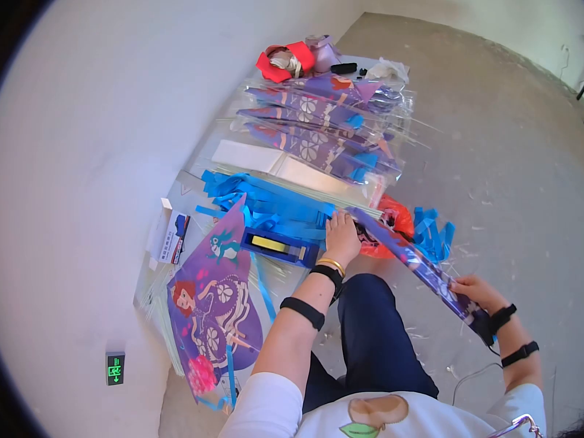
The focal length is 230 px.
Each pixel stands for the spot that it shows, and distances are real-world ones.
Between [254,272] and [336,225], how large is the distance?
1.045 feet

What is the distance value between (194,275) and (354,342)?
0.642 meters

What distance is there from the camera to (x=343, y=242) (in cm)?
48.3

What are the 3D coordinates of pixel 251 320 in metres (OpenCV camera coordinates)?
(-0.139, 0.323, 0.665)

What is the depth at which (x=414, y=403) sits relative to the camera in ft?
0.636

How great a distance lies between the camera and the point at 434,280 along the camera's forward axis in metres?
0.421

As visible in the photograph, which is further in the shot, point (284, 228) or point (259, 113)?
point (259, 113)

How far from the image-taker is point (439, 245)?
88.8 centimetres

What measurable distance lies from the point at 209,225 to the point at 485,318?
0.920m

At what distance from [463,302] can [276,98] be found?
34.73 inches

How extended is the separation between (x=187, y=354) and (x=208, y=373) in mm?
127

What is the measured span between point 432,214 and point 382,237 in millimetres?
638

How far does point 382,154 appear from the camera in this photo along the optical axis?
621 millimetres

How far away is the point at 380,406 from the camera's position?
0.214 m

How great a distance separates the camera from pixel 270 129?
30.60 inches

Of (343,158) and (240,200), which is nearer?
(343,158)

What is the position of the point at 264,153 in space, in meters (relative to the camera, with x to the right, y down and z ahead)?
(-0.103, -0.241, 0.802)

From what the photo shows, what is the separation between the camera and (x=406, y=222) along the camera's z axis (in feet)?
2.808

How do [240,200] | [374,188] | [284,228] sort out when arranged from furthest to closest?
[240,200] → [284,228] → [374,188]

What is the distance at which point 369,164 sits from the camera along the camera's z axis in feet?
2.039

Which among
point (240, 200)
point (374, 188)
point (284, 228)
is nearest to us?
point (374, 188)

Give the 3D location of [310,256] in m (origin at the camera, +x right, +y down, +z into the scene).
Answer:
(0.046, 0.097, 0.575)

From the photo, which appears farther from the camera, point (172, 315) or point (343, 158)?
point (172, 315)
